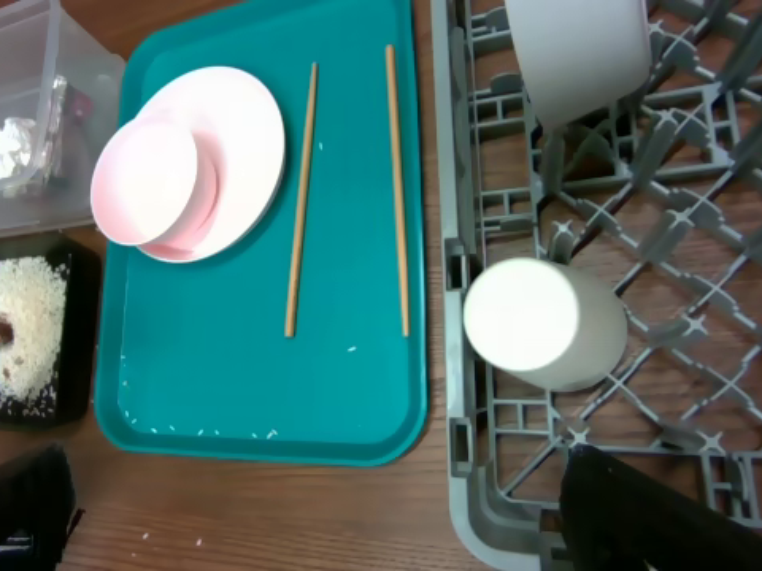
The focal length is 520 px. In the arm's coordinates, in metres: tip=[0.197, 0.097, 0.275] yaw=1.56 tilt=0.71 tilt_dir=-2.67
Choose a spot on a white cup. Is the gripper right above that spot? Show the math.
White cup: at (545, 324)
Going straight down, the gripper lands at: (450, 415)
Offset right in the picture ≈ 0.048 m
Offset up in the picture ≈ 0.045 m
Picture right, in the arm's axes = (cos(yaw), sin(yaw)) = (cos(1.56), sin(1.56)) = (0.011, 1.000)
Picture up, in the arm's axes = (-sin(yaw), cos(yaw)) = (-1.000, 0.011)
Move = offset right · picture right + offset up · picture up = 0.048 · (0.011, 1.000) + 0.045 · (-1.000, 0.011) = (-0.044, 0.048) m
Target = tip + move = (0.197, 0.097) + (-0.044, 0.048) = (0.153, 0.145) m
Distance to move = √((-0.044)² + 0.048²) = 0.065 m
Lined up (within 0.02 m)? 0.065 ≥ 0.02, so no
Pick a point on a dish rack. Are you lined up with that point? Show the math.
Dish rack: at (465, 460)
Going straight down, the gripper lands at: (450, 415)
Offset right in the picture ≈ 0.005 m
Offset up in the picture ≈ -0.023 m
Picture right, in the arm's axes = (cos(yaw), sin(yaw)) = (cos(1.56), sin(1.56)) = (0.011, 1.000)
Picture up, in the arm's axes = (-sin(yaw), cos(yaw)) = (-1.000, 0.011)
Move = offset right · picture right + offset up · picture up = 0.005 · (0.011, 1.000) + (-0.023) · (-1.000, 0.011) = (0.023, 0.005) m
Target = tip + move = (0.197, 0.097) + (0.023, 0.005) = (0.220, 0.102) m
Distance to move = √(0.023² + 0.005²) = 0.024 m
Lined up (within 0.02 m)? 0.024 ≥ 0.02, so no
